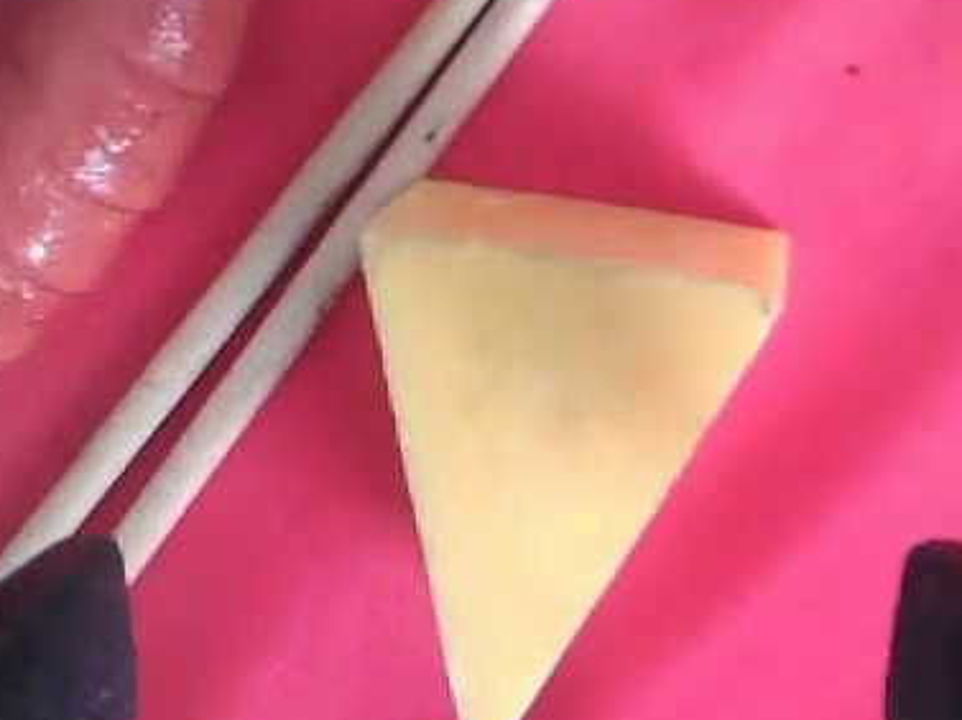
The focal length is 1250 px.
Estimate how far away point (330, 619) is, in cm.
19.9
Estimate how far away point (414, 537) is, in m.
0.192
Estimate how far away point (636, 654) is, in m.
0.187
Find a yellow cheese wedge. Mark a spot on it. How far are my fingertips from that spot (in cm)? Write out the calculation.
Where the fingertips would meet: at (502, 613), depth ≈ 12.0 cm
Yellow cheese wedge: at (567, 340), depth ≈ 14.7 cm
Forward = object depth − fingertip depth = 14.7 − 12.0 = 2.7 cm
Right of the fingertips ≈ 0.8 cm
Down from the fingertips ≈ -2.5 cm
Distance = √(forward² + right² + down²) = √(2.7² + 0.8² + (-2.5)²) = 3.8 cm
